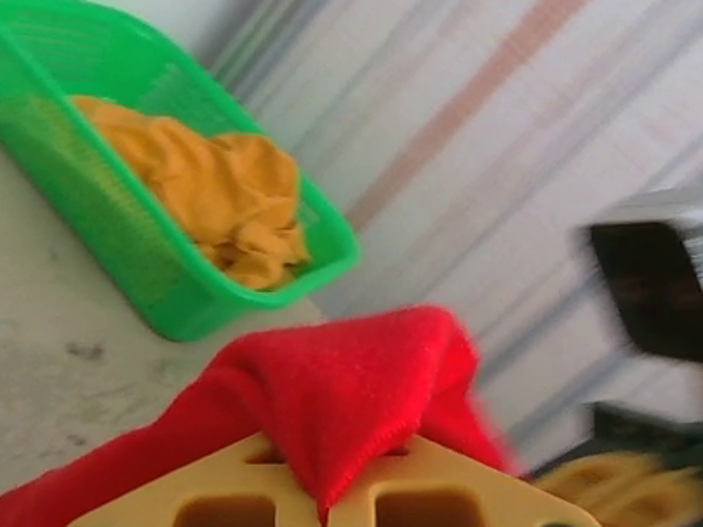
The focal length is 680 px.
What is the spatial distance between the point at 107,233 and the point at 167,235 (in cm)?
8.1

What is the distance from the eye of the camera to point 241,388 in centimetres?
9.2

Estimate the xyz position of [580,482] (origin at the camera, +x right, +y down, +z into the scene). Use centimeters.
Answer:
(5.7, 5.4, 17.7)

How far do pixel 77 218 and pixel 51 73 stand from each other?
0.206m

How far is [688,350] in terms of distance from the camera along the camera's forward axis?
178 mm

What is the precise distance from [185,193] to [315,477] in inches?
22.17

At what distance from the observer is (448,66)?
2.446 feet

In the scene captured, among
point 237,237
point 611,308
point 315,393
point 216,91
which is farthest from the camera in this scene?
point 216,91

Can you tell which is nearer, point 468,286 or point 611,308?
point 611,308

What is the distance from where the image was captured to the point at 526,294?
0.731m

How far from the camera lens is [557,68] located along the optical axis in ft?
2.289

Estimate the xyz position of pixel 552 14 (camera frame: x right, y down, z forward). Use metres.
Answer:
(0.209, -0.259, 0.694)

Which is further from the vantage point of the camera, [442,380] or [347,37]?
[347,37]

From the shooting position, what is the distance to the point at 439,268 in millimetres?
769

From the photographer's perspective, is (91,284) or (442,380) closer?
(442,380)

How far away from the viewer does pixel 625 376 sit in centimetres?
69.7

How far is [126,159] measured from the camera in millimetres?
586

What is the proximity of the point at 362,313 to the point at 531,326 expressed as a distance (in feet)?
0.636

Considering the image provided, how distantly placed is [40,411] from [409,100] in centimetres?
51.6

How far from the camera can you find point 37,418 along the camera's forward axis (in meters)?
0.414

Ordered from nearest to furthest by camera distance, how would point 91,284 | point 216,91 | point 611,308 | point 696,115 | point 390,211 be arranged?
point 611,308
point 91,284
point 696,115
point 216,91
point 390,211

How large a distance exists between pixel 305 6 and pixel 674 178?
17.95 inches

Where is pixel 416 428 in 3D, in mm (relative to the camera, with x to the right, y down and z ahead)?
(7, 19, 82)
